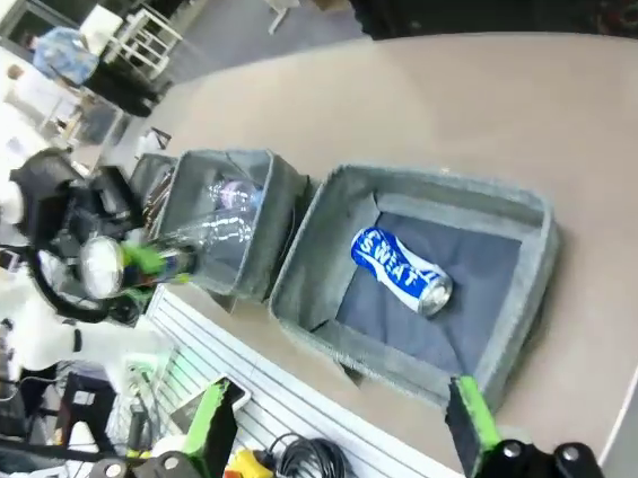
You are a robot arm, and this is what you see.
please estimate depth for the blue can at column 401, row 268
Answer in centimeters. About 44.3 cm.
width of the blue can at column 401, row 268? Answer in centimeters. My estimate is 4.9 cm.
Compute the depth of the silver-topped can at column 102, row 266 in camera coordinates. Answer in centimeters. 30.6 cm or so.
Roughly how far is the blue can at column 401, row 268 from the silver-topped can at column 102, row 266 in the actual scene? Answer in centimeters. Around 30.2 cm, point to point.
